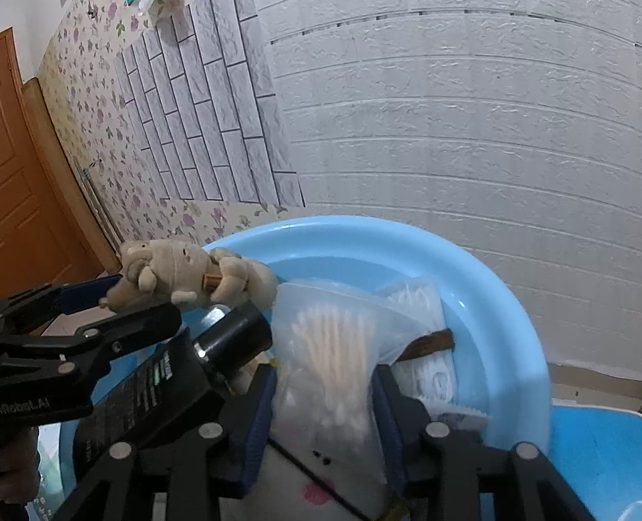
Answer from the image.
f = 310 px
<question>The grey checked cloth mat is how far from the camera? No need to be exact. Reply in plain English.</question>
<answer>There isn't a grey checked cloth mat in this view.</answer>
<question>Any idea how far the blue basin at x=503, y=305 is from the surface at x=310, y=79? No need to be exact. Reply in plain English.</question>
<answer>The blue basin at x=503, y=305 and the surface at x=310, y=79 sit about 566 millimetres from each other.</answer>
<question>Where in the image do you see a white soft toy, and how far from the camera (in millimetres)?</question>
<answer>x=313, y=489, 88 millimetres</answer>
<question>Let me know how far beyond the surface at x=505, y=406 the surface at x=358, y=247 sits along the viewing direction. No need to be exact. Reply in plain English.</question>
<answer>Compared with the surface at x=505, y=406, the surface at x=358, y=247 is farther from the lens by 116 millimetres.</answer>
